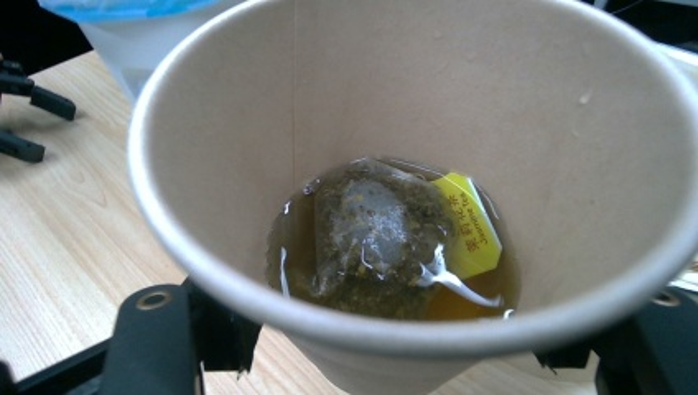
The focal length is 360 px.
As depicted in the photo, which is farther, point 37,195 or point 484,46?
point 37,195

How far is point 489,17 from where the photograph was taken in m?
0.09

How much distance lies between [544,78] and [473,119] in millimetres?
24

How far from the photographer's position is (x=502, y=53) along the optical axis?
9.0 cm

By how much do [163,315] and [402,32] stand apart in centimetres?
8.8

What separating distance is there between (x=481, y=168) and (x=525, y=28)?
4.6 cm

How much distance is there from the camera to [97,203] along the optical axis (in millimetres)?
315

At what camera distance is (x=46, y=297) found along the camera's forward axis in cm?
25.5

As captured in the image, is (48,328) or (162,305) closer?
(162,305)

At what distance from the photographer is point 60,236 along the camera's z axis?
29.2cm

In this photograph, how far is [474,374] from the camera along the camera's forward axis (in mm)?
207

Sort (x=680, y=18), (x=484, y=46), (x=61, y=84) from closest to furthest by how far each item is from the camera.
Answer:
(x=484, y=46) → (x=61, y=84) → (x=680, y=18)

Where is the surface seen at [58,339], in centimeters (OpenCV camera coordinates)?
(-19.1, 9.4, 23.4)

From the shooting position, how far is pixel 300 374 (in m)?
0.21

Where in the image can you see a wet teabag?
(371,239)

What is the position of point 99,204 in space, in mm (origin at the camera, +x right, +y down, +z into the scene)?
(-219, 7, 313)

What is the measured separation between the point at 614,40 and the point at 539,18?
0.02 meters

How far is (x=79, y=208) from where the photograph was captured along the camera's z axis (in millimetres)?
312
